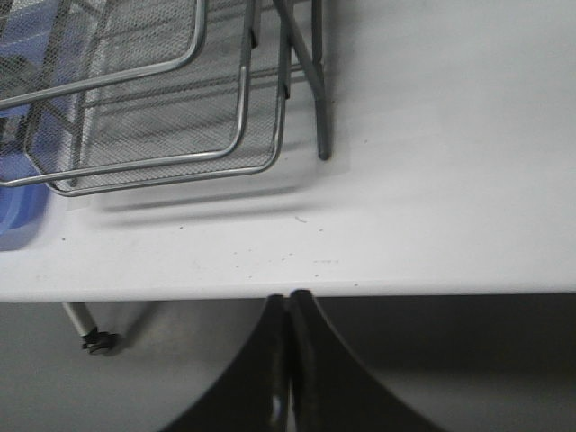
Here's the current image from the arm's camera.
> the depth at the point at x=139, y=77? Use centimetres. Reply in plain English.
The point at x=139, y=77 has a depth from the camera of 26.3 centimetres.
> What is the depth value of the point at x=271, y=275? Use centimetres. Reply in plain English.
The z-distance from the camera to the point at x=271, y=275 is 36.4 centimetres.
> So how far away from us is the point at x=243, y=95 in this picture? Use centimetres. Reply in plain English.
The camera is separated from the point at x=243, y=95 by 28.0 centimetres.
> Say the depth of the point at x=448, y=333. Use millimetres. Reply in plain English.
In this image, the depth of the point at x=448, y=333 is roughly 947 millimetres.
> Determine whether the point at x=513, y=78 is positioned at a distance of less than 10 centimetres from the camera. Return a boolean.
false
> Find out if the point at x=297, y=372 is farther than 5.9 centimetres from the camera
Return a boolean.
true
